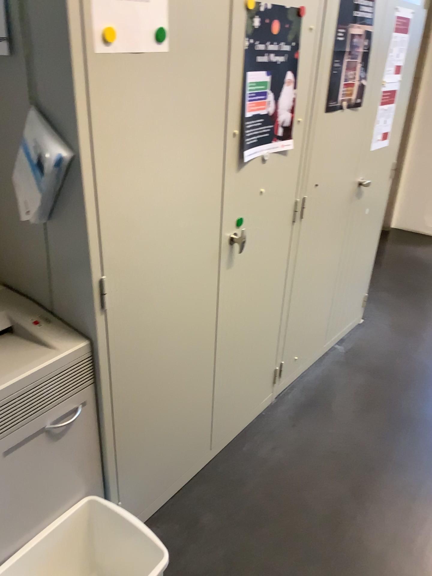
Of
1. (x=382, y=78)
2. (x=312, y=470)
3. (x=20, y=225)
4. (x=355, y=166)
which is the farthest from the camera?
(x=355, y=166)

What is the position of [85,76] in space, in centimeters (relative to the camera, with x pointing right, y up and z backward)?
(-26, 42, -98)

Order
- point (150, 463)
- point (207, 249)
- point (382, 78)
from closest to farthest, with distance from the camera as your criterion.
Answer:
point (207, 249) → point (150, 463) → point (382, 78)

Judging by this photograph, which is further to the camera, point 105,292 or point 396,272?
point 396,272

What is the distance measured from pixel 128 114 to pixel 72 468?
0.95 meters

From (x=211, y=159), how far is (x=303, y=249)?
84 centimetres

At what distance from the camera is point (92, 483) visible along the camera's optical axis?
1411mm

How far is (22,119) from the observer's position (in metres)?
1.10

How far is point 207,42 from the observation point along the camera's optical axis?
1200 millimetres

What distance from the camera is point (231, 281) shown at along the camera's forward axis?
65.9 inches

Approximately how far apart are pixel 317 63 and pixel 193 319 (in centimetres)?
100

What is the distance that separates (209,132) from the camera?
1.33m

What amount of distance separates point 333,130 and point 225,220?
0.76 meters

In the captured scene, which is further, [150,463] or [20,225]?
[150,463]

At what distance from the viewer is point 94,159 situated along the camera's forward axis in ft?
3.45

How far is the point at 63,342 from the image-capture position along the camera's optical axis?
1.22 meters

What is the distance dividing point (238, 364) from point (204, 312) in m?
0.42

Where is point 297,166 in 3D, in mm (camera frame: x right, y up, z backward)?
(307, 431, -1791)

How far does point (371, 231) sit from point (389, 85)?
731 mm

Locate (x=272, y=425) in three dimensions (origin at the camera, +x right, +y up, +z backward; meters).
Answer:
(0.26, -0.64, -2.14)

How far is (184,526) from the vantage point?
1.68m

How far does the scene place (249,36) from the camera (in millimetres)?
1314

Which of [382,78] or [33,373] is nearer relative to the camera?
[33,373]
